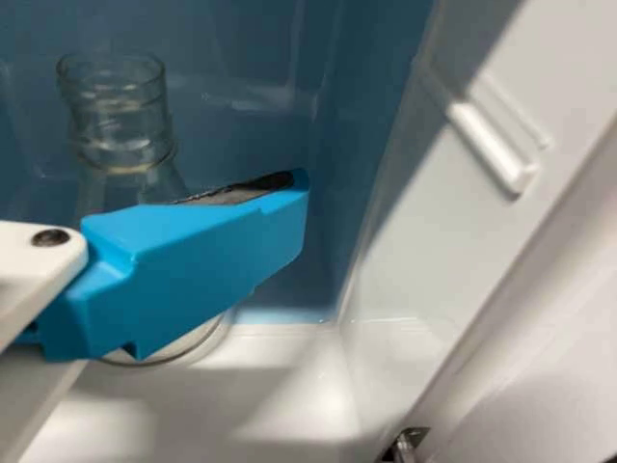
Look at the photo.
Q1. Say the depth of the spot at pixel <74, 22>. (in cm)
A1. 23.6

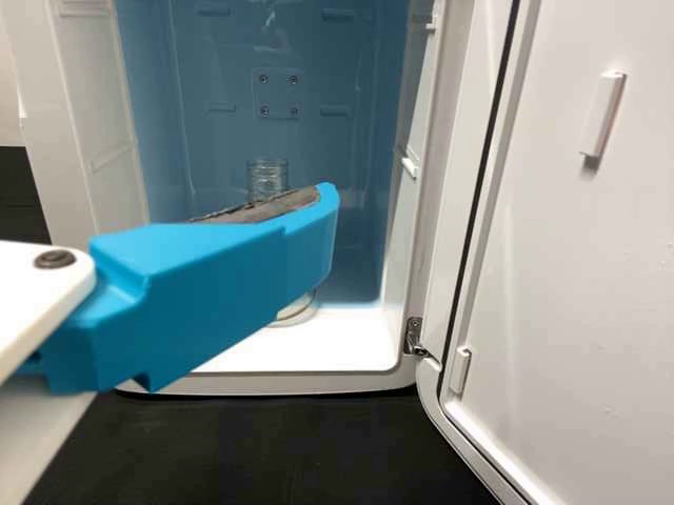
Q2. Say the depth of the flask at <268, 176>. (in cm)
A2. 36.5

